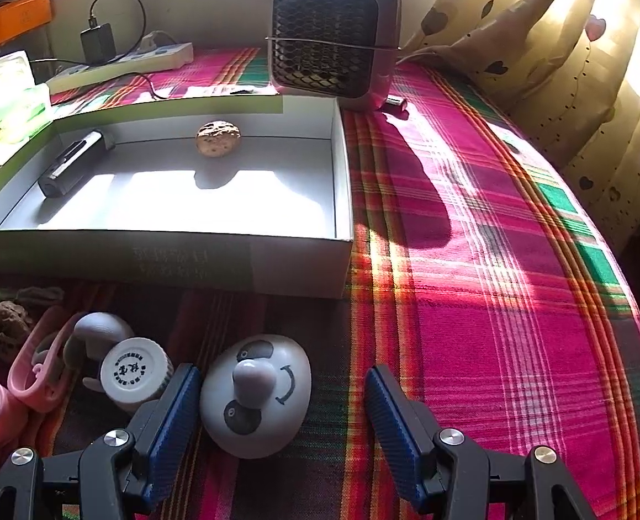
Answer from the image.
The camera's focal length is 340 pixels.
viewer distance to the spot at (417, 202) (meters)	0.20
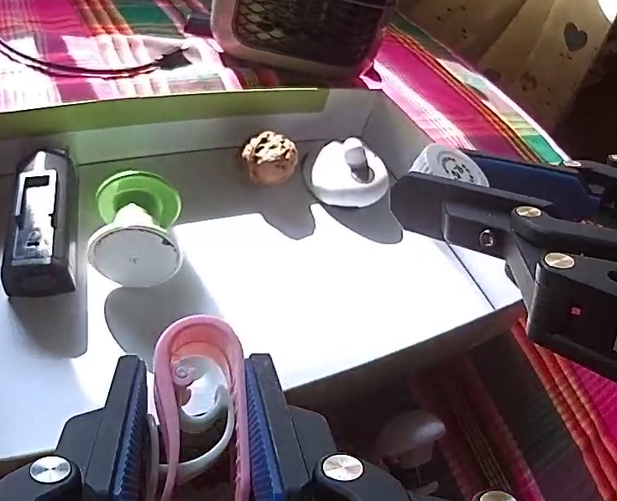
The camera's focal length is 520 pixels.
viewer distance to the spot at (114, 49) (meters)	0.30
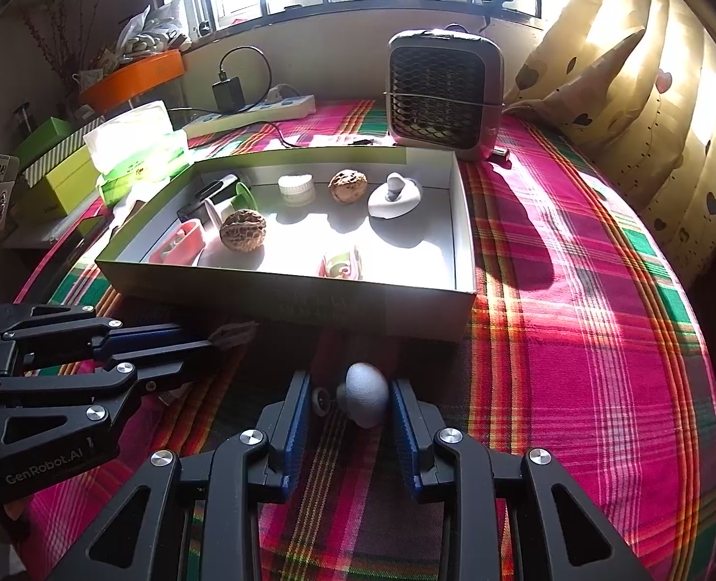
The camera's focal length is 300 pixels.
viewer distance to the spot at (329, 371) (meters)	0.13
